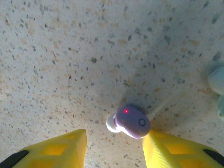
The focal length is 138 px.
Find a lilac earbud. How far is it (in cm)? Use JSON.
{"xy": [131, 121], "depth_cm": 7.9}
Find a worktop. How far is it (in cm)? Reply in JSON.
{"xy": [52, 52], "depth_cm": 9.1}
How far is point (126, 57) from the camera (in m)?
0.08
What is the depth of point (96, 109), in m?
0.10
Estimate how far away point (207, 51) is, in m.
0.06
